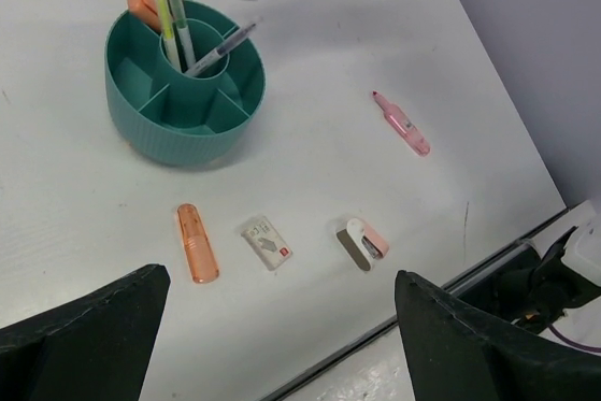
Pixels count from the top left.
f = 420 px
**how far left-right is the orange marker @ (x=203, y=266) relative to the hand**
9.0 cm left

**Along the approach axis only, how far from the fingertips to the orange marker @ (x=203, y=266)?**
16.5 cm

